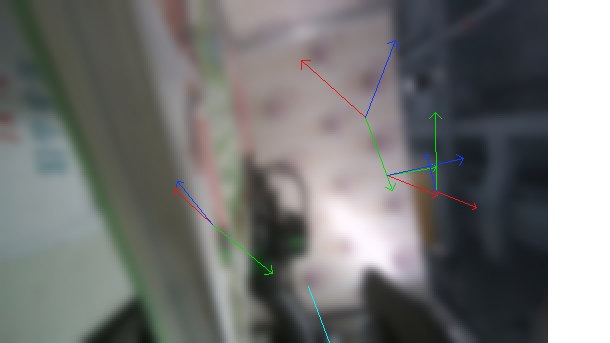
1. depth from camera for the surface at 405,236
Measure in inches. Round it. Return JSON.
{"value_in": 30}
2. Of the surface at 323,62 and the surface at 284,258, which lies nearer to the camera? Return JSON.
{"value": "surface at 284,258"}
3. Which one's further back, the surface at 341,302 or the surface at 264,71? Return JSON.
{"value": "surface at 341,302"}
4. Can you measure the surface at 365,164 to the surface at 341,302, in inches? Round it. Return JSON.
{"value_in": 22}
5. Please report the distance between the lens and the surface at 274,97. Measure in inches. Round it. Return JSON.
{"value_in": 28}
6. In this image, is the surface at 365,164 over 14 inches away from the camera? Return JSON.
{"value": true}
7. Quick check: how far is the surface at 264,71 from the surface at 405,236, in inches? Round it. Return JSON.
{"value_in": 32}
